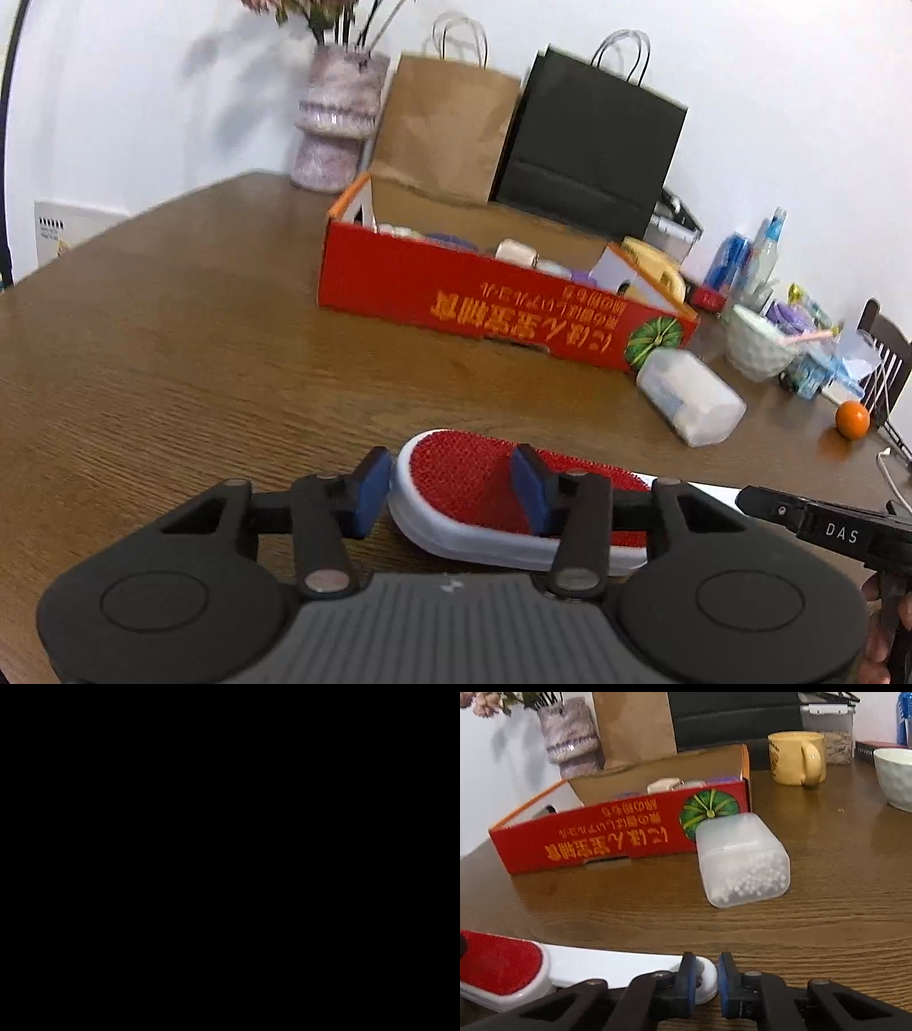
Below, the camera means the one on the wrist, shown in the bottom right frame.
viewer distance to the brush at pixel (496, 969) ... 15.8 centimeters.
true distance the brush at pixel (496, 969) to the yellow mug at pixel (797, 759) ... 46.2 centimeters.
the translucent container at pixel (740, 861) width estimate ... 6.4 centimeters.
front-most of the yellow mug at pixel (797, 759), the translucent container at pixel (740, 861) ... The translucent container.
